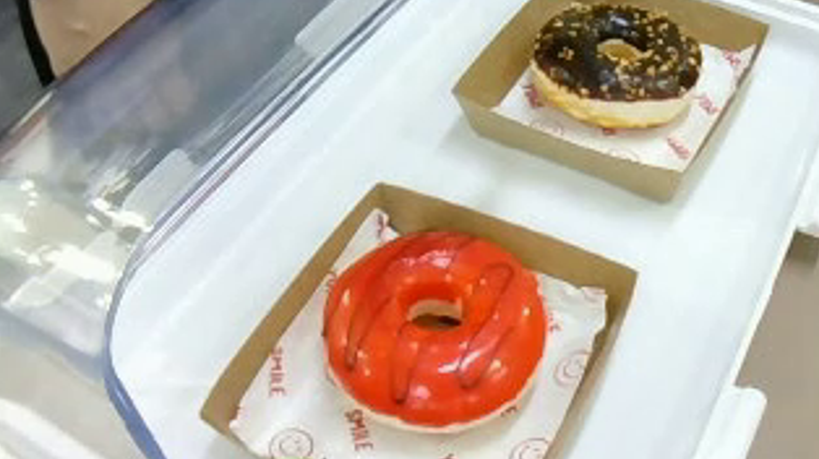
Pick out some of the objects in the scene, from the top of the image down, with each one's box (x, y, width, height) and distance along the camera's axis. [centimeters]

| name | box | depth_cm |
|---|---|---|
| chocolate donut | [532, 3, 170, 125] | 50.1 |
| red donut | [323, 232, 225, 198] | 38.5 |

